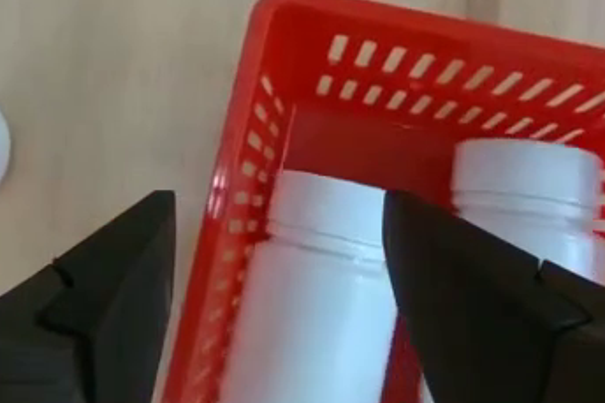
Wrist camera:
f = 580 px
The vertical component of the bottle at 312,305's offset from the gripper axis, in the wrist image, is 3.1 cm down.
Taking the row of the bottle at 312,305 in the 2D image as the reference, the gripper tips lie above it.
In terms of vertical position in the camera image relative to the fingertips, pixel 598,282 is further down.
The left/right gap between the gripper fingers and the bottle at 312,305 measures 0.7 cm right.
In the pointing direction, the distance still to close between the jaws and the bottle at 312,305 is 1.5 cm.
